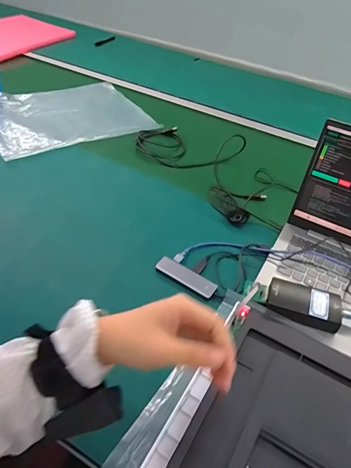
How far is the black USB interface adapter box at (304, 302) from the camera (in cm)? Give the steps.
Opposite edges: (267, 294), (342, 316)
Actual size: about 11.4 cm
Size in pixels = sqrt((342 - 267)^2 + (316 - 294)^2) = 78 px
Focal length: about 360 px
Distance = focal length * actual size / size in pixels = 360 * 11.4 / 78 = 52.6 cm
